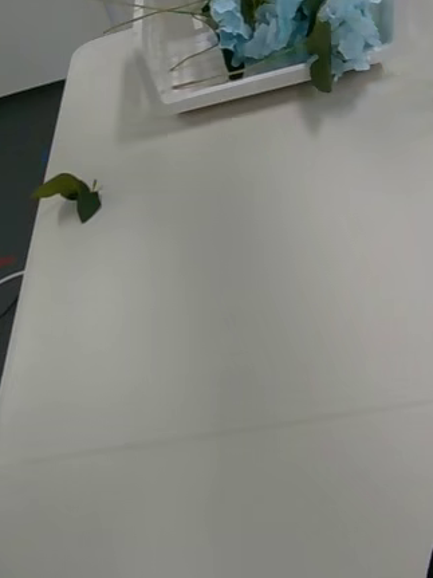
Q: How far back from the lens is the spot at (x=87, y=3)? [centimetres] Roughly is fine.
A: ~236 cm
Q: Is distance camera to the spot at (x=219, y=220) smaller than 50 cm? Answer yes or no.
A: No
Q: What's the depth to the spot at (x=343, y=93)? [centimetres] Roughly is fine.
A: ~75 cm
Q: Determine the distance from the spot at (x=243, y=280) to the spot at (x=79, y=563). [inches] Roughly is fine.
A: ~12 in
